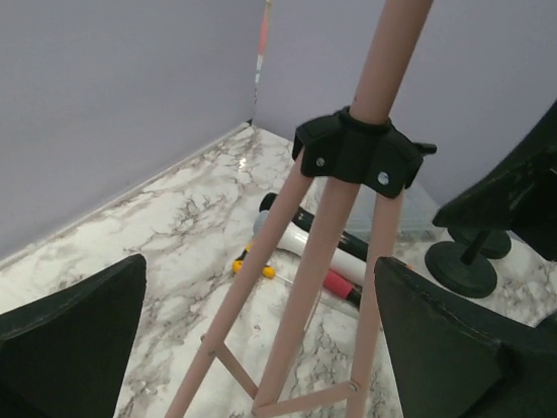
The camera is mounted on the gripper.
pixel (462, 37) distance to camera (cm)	67
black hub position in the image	(355, 150)
